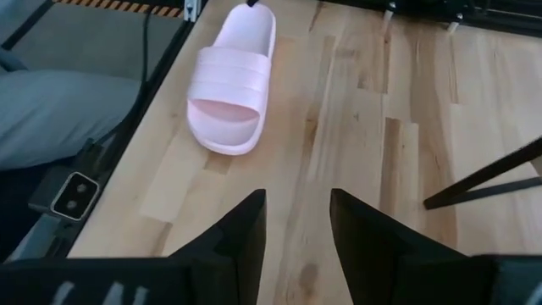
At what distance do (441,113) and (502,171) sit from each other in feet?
0.614

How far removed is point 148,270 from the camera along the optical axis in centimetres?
3.5

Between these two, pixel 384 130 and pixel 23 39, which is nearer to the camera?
pixel 384 130

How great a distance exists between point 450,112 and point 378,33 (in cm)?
17.2

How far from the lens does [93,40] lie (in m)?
1.613

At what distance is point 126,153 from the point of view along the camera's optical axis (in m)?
0.340

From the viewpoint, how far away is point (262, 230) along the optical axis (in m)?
0.091

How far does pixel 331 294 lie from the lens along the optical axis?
274 mm

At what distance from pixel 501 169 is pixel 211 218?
0.272 meters

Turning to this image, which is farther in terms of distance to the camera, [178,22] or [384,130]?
[178,22]

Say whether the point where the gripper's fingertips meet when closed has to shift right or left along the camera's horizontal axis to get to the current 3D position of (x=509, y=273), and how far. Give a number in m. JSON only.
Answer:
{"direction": "right", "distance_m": 0.020}

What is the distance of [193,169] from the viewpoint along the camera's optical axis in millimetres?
332

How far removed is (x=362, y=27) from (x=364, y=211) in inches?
17.62

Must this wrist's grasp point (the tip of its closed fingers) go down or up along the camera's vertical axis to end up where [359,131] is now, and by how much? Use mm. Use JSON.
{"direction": "up", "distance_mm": 47}

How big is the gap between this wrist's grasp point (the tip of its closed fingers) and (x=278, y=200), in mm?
212

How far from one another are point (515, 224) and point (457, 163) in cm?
8.8

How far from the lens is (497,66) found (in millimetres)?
419

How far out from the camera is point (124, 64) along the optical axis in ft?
4.985

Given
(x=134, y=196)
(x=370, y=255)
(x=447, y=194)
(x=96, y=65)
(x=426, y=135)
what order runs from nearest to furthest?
(x=370, y=255)
(x=447, y=194)
(x=134, y=196)
(x=426, y=135)
(x=96, y=65)

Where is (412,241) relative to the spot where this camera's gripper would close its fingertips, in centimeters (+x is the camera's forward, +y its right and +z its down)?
(-4.4, 2.2, 0.3)

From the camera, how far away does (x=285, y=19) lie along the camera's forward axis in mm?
460

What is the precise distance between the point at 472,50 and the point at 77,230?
0.599 meters

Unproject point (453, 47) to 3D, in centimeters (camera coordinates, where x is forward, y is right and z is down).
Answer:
(43.5, 28.2, -16.9)

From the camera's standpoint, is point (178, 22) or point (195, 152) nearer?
point (195, 152)

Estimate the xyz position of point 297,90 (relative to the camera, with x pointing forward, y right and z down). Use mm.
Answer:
(391, 29, -90)

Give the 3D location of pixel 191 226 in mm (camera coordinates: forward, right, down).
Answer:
(302, -94, 80)

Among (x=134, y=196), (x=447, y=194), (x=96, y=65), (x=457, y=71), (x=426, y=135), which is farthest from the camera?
(x=96, y=65)
